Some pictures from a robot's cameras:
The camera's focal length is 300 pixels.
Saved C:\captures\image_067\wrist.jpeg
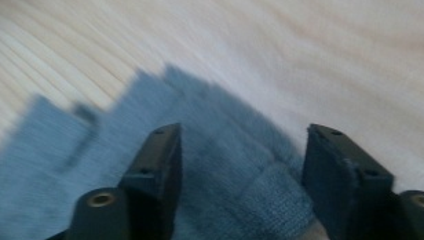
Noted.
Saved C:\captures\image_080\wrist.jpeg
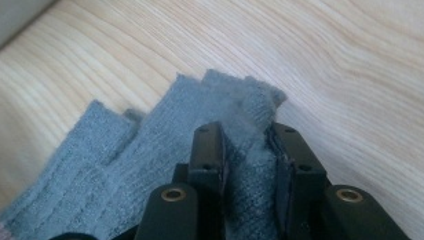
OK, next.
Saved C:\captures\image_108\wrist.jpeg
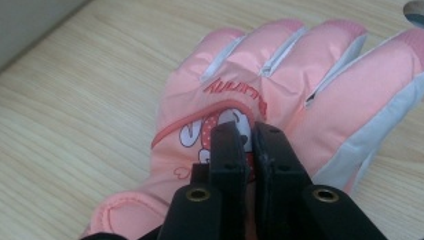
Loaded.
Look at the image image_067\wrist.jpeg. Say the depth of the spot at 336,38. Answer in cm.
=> 14.9cm
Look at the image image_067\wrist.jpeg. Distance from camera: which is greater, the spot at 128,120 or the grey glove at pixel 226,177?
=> the spot at 128,120
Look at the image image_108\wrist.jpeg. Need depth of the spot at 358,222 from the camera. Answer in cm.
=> 6.1cm
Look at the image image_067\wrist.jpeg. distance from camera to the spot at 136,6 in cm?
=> 17.4cm
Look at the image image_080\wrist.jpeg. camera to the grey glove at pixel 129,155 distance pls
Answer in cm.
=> 12.7cm
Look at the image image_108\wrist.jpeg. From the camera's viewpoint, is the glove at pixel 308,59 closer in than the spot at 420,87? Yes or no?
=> no
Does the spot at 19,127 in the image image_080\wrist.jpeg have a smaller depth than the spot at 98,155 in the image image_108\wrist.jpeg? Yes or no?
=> yes
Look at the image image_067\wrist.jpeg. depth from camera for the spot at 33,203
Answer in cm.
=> 11.6cm
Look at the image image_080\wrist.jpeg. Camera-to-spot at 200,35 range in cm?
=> 17.5cm
